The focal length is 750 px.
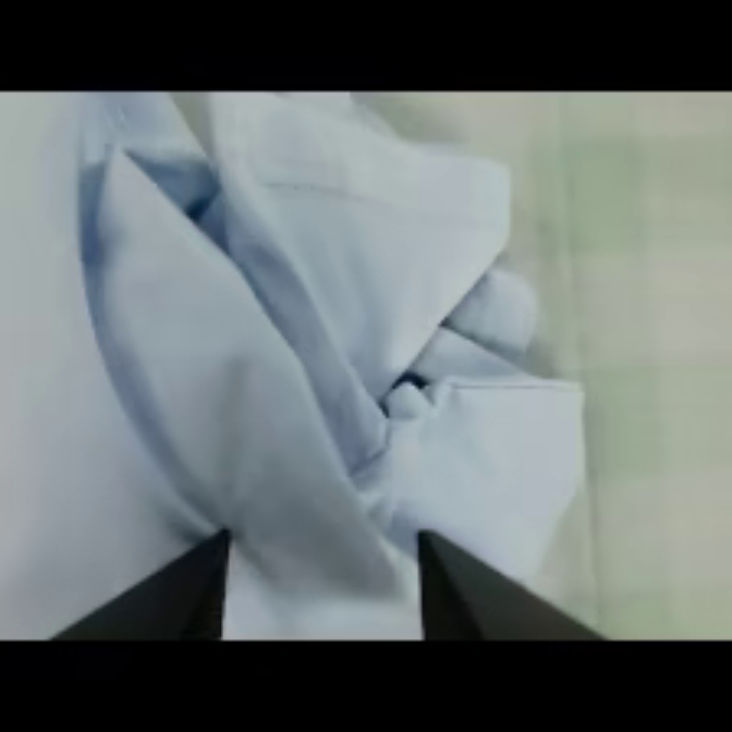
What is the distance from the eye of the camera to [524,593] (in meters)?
0.153

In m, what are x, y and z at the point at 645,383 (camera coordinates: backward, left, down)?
(-0.271, -0.118, -0.008)

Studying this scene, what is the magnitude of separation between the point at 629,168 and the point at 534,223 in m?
0.041

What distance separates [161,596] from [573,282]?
0.612ft

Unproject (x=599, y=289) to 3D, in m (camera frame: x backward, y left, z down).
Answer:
(-0.266, -0.100, -0.042)

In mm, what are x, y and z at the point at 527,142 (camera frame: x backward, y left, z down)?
(-260, -73, -92)

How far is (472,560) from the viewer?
6.82 inches

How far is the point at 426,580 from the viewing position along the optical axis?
0.184 metres

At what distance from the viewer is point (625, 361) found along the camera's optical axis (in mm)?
269

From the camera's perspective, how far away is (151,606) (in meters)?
0.143

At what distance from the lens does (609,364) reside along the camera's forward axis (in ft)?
0.879

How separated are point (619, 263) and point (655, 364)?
1.53 inches

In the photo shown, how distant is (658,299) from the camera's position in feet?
0.885

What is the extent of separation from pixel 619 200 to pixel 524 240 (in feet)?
0.128

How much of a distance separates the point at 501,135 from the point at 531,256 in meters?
0.043

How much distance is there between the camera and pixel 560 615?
142 millimetres

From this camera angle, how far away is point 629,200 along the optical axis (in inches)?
10.50
